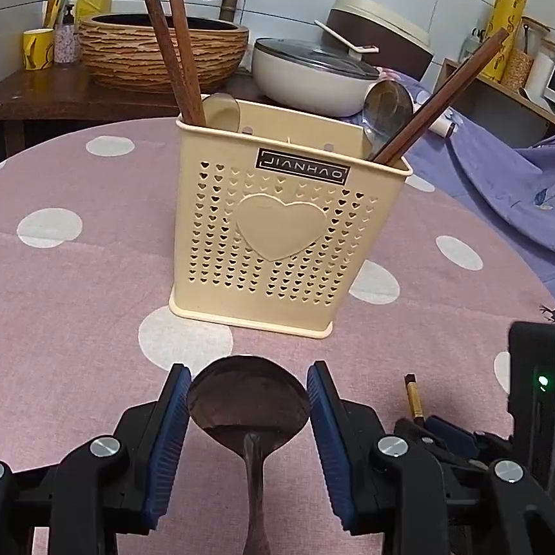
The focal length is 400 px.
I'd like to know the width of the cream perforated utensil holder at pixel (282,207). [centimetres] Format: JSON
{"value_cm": 13.1}
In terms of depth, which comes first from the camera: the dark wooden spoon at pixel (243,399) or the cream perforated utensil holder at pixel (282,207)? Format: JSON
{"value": "dark wooden spoon"}
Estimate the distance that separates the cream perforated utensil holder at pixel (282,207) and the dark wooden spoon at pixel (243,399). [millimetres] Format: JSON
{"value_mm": 148}
